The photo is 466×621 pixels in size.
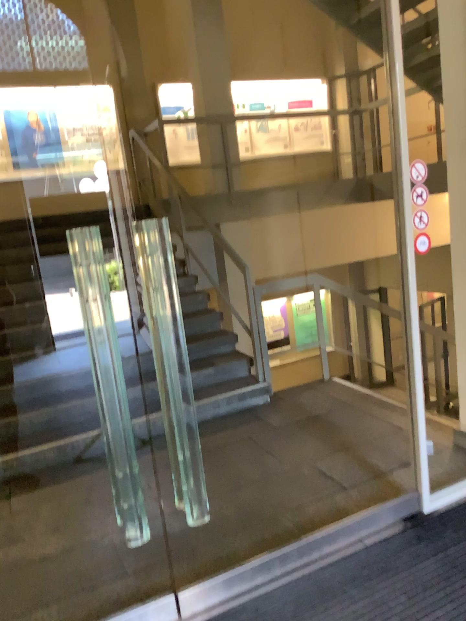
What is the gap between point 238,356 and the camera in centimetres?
442

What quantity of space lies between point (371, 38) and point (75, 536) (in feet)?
13.8

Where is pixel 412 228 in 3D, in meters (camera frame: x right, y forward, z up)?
(0.82, 2.33, 0.34)

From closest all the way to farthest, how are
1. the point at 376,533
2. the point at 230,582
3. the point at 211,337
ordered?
the point at 230,582, the point at 376,533, the point at 211,337

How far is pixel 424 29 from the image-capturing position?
373 cm

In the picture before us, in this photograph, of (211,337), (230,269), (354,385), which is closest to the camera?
(230,269)

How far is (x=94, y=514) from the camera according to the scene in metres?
2.81

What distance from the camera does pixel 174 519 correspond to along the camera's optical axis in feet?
8.35

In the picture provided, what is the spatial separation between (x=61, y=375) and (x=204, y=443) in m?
1.31

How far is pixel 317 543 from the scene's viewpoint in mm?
2260

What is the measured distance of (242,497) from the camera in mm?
2789

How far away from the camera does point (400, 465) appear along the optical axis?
292cm

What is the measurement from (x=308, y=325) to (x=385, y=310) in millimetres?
953

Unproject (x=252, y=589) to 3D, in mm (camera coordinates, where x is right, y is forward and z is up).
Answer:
(84, 2105, -1172)

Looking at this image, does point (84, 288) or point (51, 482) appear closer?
point (84, 288)

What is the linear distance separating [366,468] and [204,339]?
2.08 meters

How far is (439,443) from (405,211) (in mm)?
1587

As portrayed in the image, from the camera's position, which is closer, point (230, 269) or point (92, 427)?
point (92, 427)

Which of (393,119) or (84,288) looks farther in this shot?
(393,119)

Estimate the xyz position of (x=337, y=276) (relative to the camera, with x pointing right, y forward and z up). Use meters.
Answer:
(0.95, 4.61, 0.24)

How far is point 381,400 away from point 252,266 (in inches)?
55.9

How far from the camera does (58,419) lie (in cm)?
377

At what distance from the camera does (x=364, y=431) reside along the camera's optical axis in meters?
3.38
